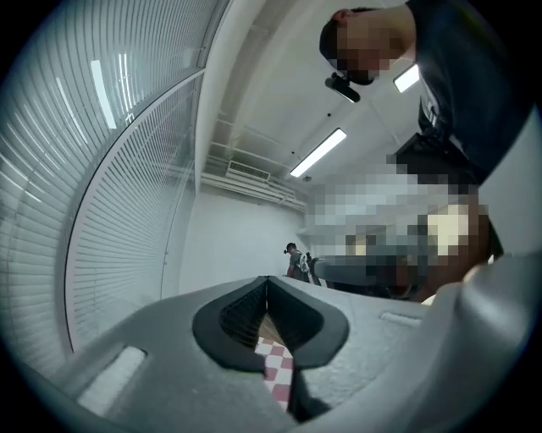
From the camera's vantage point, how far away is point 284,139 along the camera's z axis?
2.260 metres

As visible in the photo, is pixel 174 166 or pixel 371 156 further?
pixel 371 156

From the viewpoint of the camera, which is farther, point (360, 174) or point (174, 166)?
point (360, 174)

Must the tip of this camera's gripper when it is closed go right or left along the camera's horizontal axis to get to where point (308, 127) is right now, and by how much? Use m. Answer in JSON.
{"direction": "right", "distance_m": 0.709}

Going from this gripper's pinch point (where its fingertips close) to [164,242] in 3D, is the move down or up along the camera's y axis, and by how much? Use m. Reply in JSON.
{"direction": "down", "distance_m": 0.200}

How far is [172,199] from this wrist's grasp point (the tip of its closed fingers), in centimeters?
137.2

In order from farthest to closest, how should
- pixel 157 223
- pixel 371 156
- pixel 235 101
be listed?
1. pixel 371 156
2. pixel 235 101
3. pixel 157 223

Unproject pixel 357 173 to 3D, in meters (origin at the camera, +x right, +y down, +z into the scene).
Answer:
(2.074, -0.991, 2.554)

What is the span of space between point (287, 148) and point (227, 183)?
1.541 meters

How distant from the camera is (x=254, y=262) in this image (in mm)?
2855

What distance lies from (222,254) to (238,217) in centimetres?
97.2

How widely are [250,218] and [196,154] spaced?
199.3 cm

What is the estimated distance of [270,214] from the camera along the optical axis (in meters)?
3.579

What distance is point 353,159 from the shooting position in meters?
2.415

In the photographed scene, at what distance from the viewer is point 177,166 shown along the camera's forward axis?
989 millimetres

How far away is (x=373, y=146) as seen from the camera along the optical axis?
2006 mm

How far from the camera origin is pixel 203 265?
2.254 m

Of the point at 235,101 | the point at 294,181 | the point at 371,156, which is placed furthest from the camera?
the point at 294,181

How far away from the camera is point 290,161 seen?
2749 mm

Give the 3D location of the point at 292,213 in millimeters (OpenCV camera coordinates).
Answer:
(743, -77, 3998)

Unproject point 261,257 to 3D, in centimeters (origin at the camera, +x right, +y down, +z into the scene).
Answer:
(-19.1, 100.6, 298.1)

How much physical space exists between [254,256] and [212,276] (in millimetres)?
1025

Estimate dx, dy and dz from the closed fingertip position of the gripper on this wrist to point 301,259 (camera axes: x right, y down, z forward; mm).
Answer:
(587, 757, 2161)

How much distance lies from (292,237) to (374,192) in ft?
7.854

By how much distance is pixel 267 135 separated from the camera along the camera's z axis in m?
2.205

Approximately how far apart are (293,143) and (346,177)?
5.172 feet
